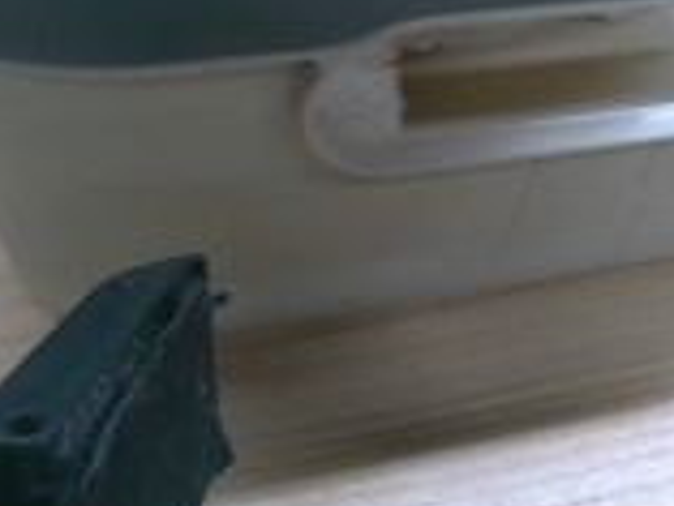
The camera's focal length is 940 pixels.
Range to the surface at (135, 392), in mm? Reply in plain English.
80 millimetres, roughly.
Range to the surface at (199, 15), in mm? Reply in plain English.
94 millimetres, roughly.
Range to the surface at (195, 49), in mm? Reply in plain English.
97 millimetres, roughly.
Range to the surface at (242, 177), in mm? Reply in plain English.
124 millimetres, roughly.
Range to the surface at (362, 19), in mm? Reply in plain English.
99 millimetres, roughly.
